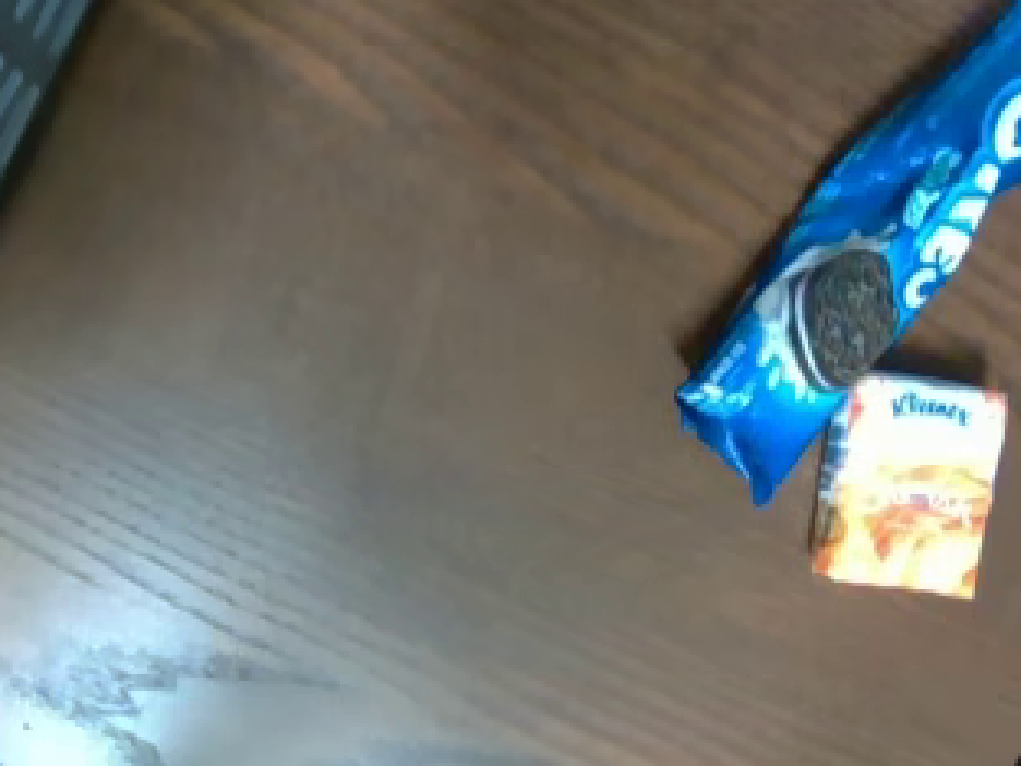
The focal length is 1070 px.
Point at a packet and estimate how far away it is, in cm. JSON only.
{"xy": [1009, 119], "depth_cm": 33.8}
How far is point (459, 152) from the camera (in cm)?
36.1
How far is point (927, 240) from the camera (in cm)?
34.4
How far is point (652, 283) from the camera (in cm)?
37.3
